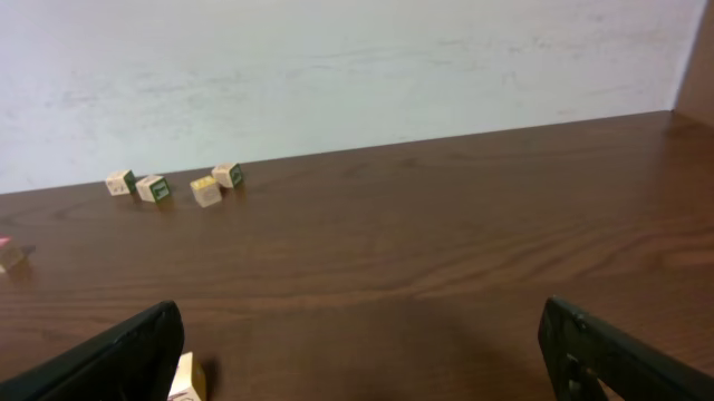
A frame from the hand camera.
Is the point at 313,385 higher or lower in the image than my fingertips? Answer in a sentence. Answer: In the image, the point at 313,385 appears lower than the fingertips.
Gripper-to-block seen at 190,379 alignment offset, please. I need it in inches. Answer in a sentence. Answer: Aiming the tool tip at the block seen at 190,379 without moving forward requires 4.4 inches to the left and 5.5 inches down.
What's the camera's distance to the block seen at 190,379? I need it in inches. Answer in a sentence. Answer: The camera is separated from the block seen at 190,379 by 9.5 inches.
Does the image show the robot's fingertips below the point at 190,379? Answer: No.
